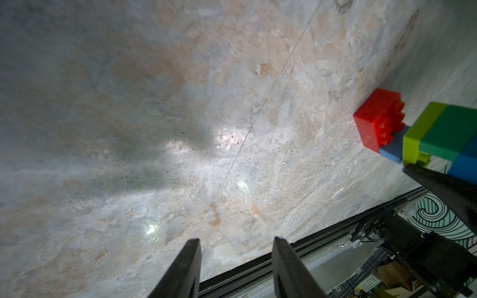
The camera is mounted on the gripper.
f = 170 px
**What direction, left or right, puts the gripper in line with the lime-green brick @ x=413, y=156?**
right

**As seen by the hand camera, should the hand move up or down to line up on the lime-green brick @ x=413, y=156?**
up

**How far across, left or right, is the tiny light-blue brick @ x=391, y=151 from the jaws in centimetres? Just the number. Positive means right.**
15.8

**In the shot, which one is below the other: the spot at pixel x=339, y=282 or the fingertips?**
the spot at pixel x=339, y=282

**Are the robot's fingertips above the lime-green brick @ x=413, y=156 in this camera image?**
no

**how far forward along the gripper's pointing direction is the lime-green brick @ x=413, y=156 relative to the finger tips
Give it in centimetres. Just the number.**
7.5

